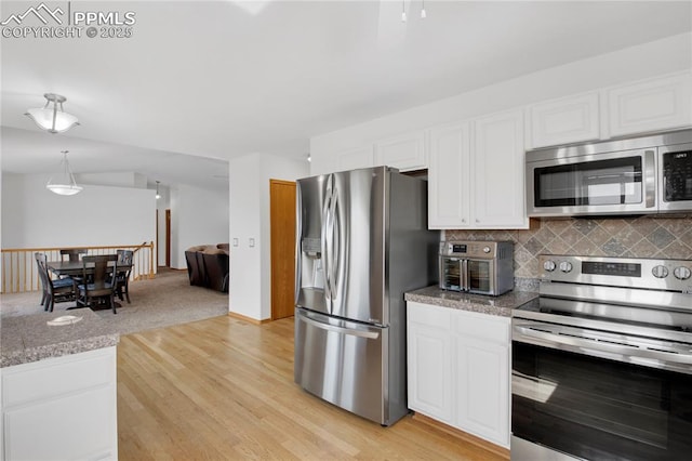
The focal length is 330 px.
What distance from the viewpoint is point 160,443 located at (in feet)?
7.06

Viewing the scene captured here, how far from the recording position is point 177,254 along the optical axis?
10.7 m

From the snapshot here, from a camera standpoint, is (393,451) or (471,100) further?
(471,100)

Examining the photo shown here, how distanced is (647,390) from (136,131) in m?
4.74

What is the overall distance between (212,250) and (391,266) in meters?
6.30

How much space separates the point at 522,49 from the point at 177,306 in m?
6.14

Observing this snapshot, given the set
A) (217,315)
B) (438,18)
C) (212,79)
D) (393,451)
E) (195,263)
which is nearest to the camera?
(438,18)

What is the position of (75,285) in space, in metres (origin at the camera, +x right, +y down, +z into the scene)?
(-4.44, 0.89, 5.41)

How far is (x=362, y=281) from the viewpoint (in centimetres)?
240

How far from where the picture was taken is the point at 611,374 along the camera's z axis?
5.24 feet

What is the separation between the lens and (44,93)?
2.68m

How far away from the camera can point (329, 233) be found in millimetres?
2611

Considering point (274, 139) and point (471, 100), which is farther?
point (274, 139)

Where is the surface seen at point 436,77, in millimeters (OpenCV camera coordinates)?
(662, -1122, 2420)

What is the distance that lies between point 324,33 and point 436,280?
2.03 meters

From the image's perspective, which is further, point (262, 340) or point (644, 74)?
point (262, 340)

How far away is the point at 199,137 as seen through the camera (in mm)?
4066

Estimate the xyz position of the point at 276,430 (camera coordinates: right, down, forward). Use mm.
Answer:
(-486, 1389, 2297)

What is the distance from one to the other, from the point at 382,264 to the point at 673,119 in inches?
70.6

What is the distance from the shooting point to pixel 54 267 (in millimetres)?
5246

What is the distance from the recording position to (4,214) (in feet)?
24.3

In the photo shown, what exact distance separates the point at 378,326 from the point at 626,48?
2.36 meters

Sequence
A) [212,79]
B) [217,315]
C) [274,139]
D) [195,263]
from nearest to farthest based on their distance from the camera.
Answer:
1. [212,79]
2. [274,139]
3. [217,315]
4. [195,263]
